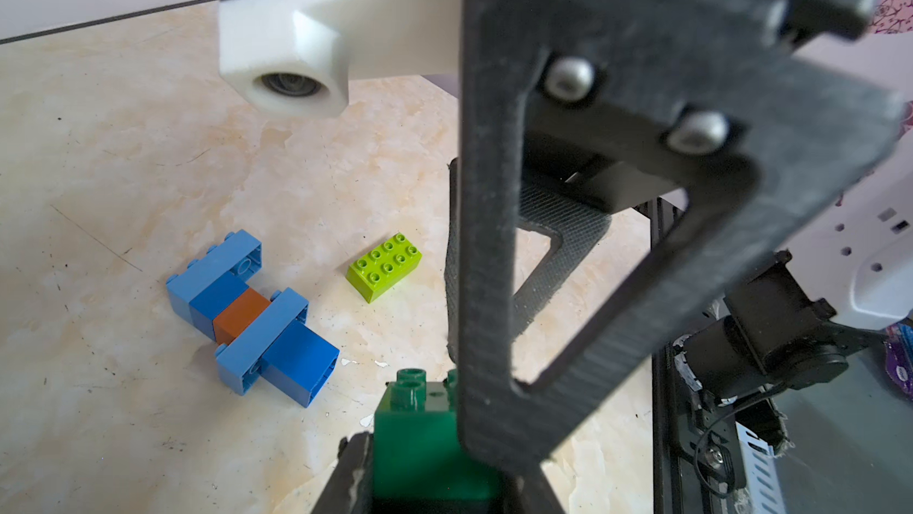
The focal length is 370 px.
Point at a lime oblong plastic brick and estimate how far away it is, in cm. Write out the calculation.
Location: (384, 266)
Endpoints: (354, 287), (413, 244)
Apparent size = √((413 − 354)² + (287 − 244)²) = 73 px
True size ≈ 6.6 cm
Depth = focal length × true size / apparent size = 370 × 6.6 / 73 = 33.5 cm
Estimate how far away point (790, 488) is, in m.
0.354
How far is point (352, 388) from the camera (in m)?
0.270
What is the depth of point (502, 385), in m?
0.066
